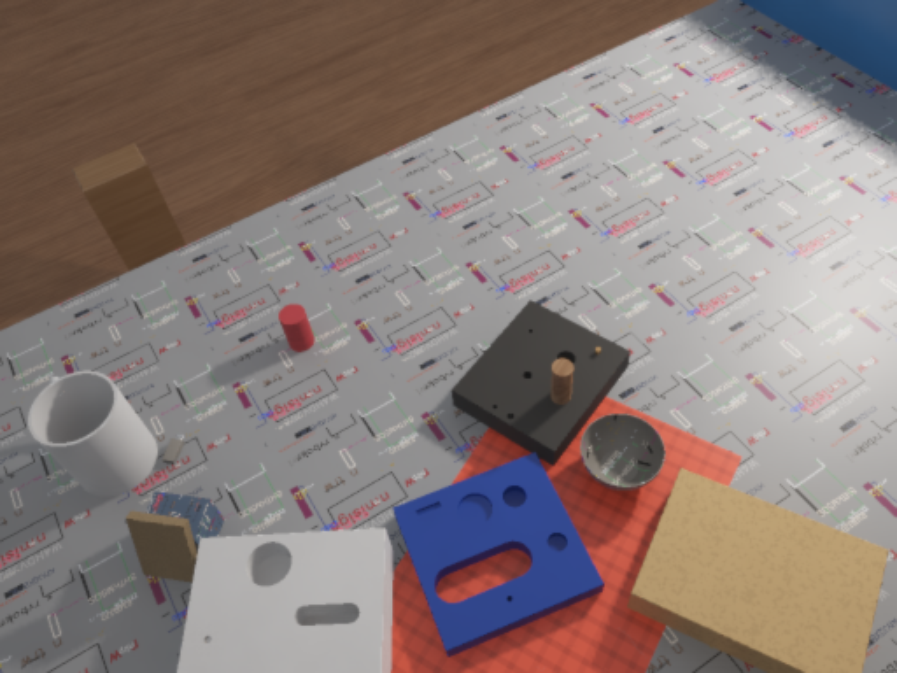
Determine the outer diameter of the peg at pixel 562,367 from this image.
2.1 cm
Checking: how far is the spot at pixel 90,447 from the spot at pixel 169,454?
9.9 cm
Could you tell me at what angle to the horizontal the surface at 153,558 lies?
70 deg
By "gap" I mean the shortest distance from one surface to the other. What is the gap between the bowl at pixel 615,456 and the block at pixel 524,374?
1.4 cm
